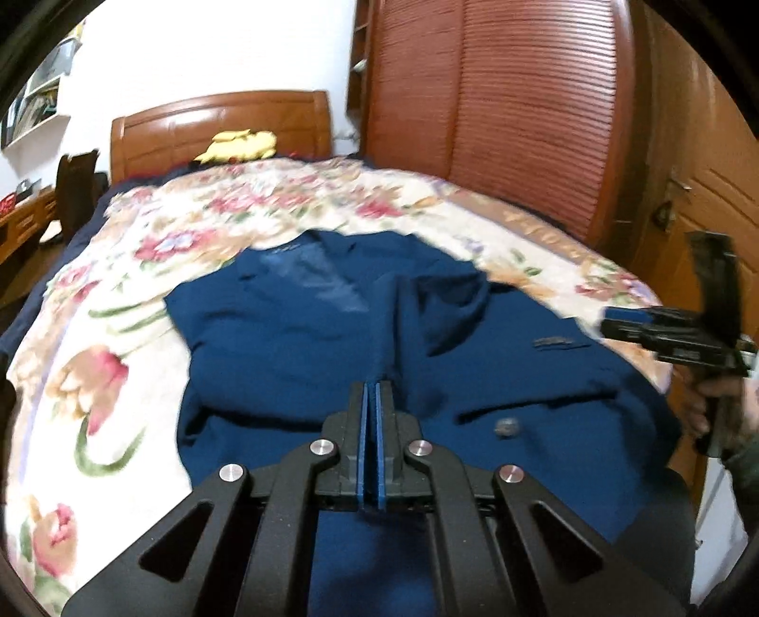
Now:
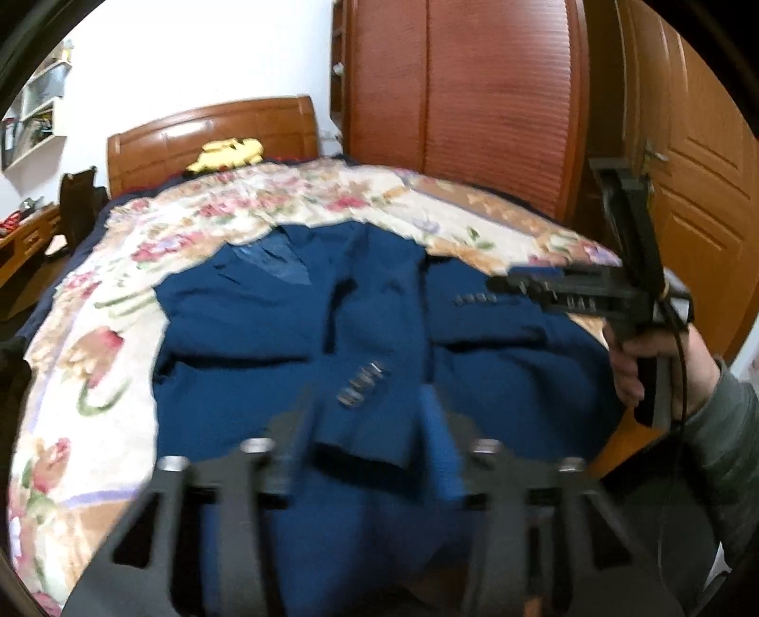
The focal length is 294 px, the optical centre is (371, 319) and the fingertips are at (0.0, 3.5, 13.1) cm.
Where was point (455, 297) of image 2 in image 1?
[534, 339]
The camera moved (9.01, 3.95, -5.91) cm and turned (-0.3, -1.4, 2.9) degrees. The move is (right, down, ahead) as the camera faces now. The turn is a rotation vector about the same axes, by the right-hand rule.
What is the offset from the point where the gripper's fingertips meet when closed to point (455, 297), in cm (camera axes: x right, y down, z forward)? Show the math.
In image 1: (534, 339)
Lens distortion: too large to triangulate
Depth by eye ~ 36.3 cm
Right of the camera ~ 10.6 cm
Down from the camera ~ -2.7 cm
Offset = (right, down, depth) - fingertips = (10.6, -2.7, 36.3) - (0.0, 3.5, 13.1) = (10.6, -6.2, 23.2) cm
Between the fingers? no
